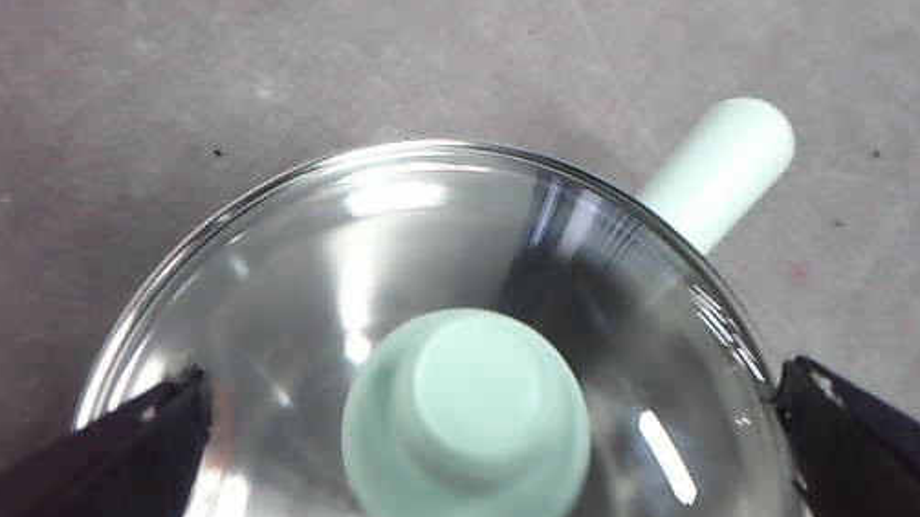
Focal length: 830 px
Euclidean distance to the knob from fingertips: 28 millimeters
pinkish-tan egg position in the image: not visible
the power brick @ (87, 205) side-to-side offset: no power brick in view
